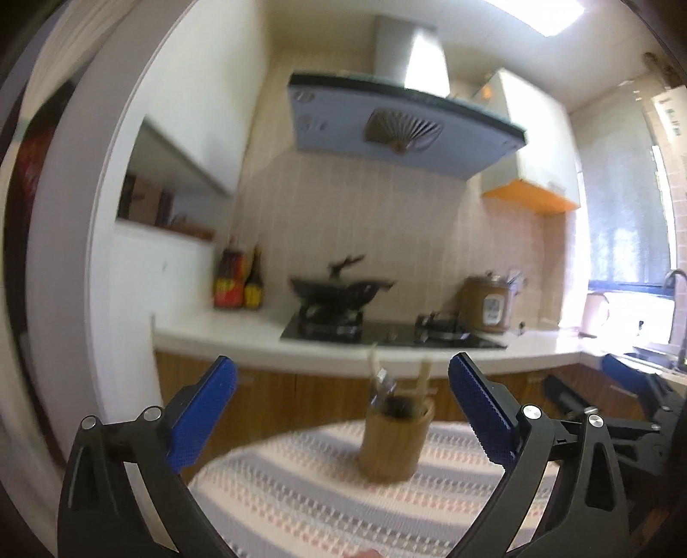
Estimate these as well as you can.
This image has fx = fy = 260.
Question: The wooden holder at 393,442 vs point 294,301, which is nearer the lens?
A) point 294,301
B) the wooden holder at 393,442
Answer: B

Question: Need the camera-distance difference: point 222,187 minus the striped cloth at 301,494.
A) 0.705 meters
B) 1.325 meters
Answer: A

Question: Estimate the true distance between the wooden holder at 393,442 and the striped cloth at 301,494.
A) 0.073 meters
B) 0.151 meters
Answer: B

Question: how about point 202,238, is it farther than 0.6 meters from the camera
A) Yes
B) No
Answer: A

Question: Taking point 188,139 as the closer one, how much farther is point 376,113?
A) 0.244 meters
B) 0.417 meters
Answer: A

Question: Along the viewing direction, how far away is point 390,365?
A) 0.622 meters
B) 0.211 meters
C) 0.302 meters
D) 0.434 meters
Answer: A

